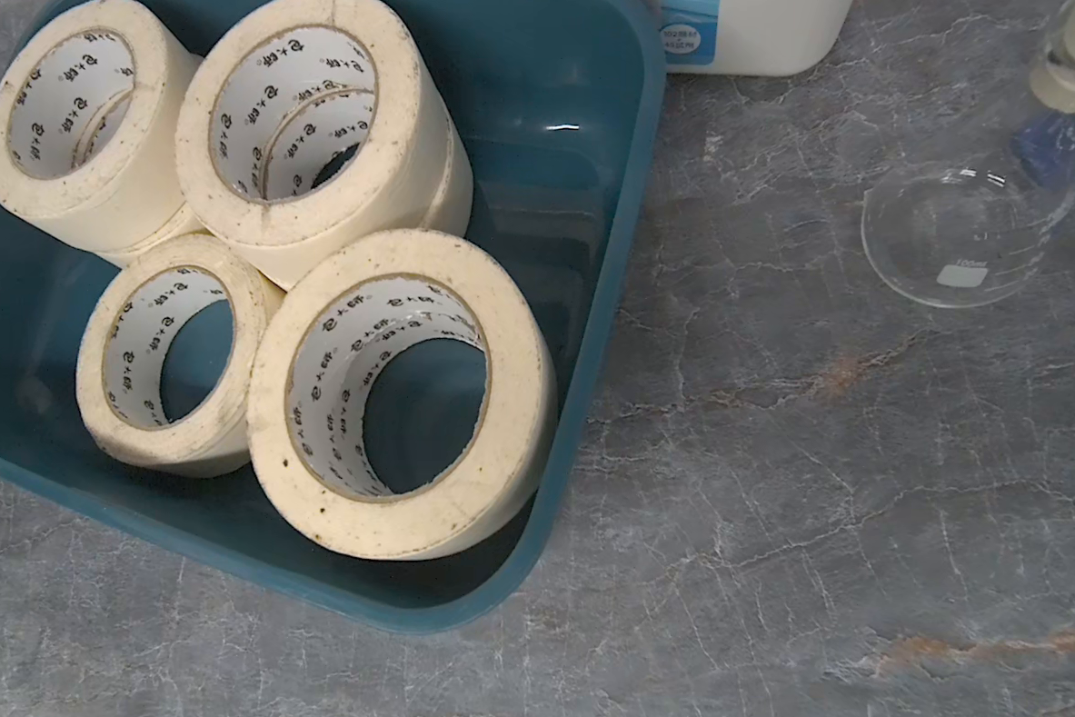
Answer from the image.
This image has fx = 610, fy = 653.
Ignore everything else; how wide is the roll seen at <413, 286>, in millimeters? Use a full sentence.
For the roll seen at <413, 286>, the width is 116 millimeters.
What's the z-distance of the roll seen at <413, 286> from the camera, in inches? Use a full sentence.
The roll seen at <413, 286> sits 9.2 inches from the camera.
